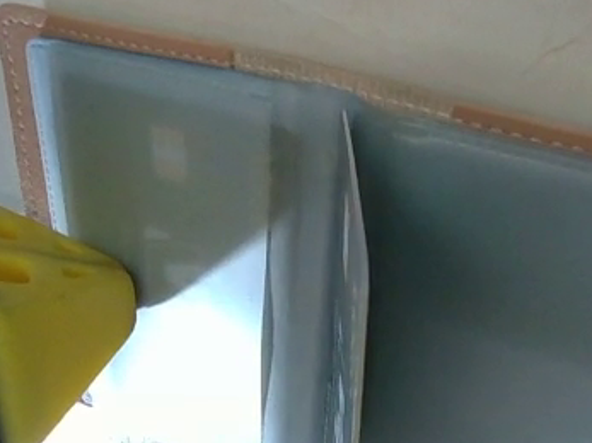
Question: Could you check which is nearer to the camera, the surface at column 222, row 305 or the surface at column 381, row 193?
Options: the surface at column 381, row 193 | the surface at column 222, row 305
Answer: the surface at column 381, row 193

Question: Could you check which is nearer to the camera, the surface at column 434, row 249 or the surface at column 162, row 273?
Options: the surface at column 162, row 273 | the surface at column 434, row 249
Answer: the surface at column 434, row 249

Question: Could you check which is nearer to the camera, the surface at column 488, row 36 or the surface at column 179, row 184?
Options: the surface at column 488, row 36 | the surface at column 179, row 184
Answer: the surface at column 488, row 36

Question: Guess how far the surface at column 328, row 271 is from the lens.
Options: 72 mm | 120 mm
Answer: 120 mm

